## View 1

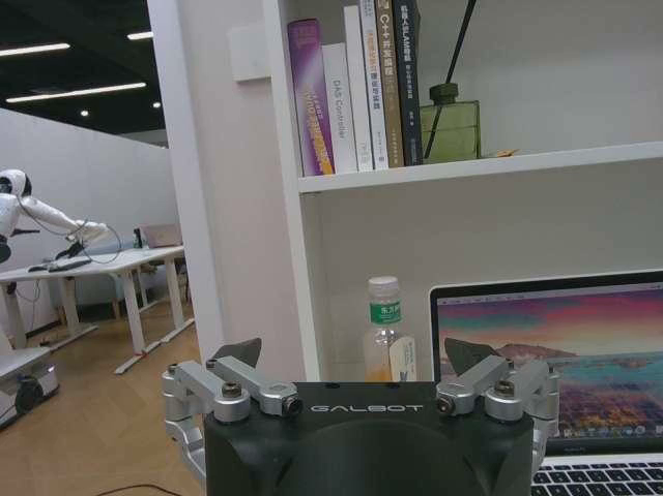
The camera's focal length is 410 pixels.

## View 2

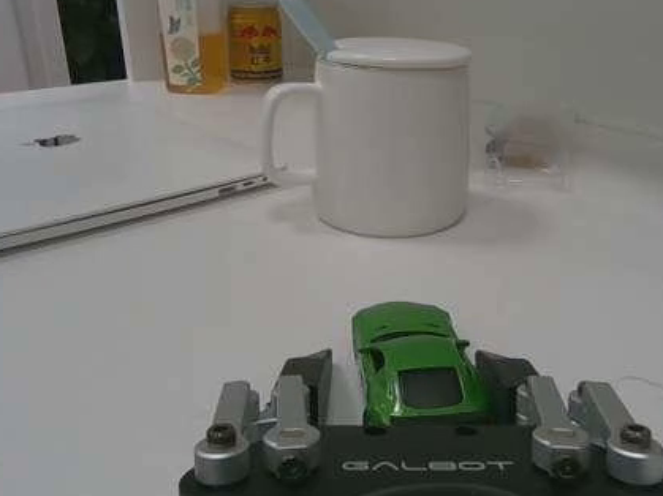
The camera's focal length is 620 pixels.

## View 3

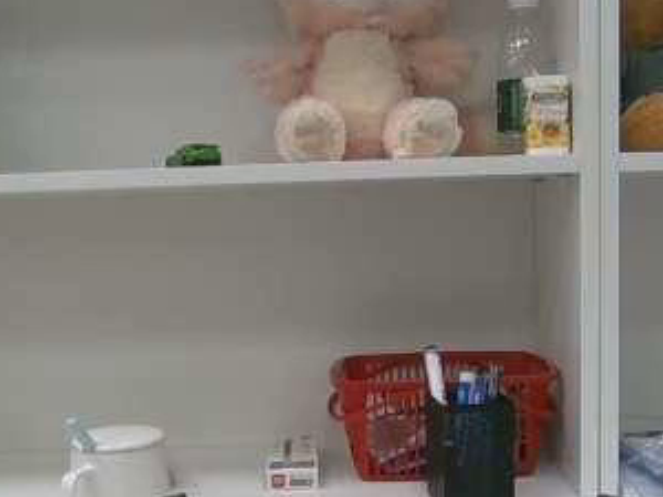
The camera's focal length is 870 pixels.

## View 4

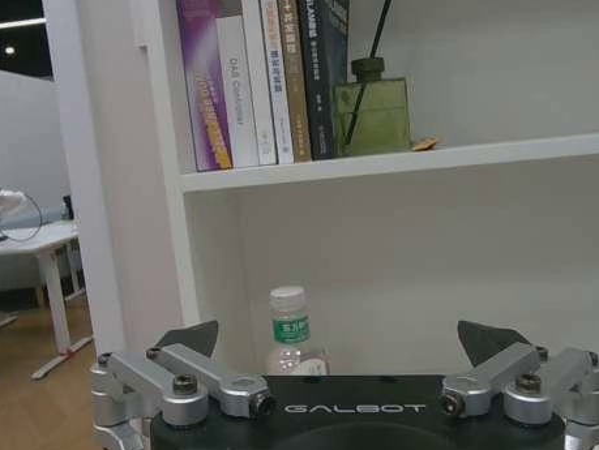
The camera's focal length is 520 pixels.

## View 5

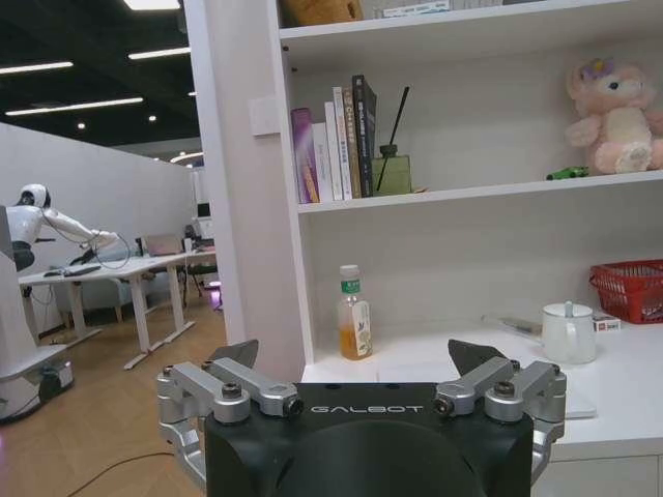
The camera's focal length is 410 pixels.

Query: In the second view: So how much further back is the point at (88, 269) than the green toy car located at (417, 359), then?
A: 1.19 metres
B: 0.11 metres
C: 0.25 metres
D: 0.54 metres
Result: B: 0.11 metres
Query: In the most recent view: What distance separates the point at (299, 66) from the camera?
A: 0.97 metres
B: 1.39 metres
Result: A: 0.97 metres
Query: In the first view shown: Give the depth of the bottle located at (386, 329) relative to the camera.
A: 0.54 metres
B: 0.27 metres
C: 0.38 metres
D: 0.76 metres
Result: A: 0.54 metres
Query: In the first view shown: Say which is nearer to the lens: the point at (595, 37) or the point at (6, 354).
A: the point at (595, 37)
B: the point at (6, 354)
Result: A: the point at (595, 37)
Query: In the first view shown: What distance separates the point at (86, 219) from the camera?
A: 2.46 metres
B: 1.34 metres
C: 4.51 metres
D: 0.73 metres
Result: C: 4.51 metres
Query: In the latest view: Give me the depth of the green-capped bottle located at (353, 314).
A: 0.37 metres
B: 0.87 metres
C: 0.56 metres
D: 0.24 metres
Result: B: 0.87 metres
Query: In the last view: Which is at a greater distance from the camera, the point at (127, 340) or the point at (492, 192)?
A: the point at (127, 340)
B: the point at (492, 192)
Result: A: the point at (127, 340)
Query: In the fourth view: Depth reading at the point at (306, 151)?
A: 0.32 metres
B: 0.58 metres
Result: B: 0.58 metres
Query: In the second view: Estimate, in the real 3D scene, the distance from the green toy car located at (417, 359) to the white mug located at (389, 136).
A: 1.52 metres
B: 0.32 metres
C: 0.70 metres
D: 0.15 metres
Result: D: 0.15 metres
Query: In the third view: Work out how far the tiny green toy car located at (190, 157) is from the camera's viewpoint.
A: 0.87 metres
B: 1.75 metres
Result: A: 0.87 metres
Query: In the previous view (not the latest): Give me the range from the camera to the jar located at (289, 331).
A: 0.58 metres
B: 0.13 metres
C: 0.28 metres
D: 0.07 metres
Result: A: 0.58 metres
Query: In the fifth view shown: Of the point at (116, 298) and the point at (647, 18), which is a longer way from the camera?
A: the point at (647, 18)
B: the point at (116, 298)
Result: B: the point at (116, 298)
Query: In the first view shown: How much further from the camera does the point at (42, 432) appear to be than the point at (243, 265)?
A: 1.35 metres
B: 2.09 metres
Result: A: 1.35 metres
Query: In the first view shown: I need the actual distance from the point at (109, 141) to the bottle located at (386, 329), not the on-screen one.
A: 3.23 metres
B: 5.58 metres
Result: B: 5.58 metres
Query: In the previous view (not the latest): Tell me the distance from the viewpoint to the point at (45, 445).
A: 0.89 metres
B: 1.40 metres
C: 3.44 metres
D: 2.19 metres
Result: D: 2.19 metres
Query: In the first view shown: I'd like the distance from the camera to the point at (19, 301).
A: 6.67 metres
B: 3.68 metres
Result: B: 3.68 metres
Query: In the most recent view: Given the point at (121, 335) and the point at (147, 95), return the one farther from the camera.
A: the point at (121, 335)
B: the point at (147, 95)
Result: B: the point at (147, 95)
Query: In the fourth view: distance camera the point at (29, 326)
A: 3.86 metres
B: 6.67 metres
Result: A: 3.86 metres
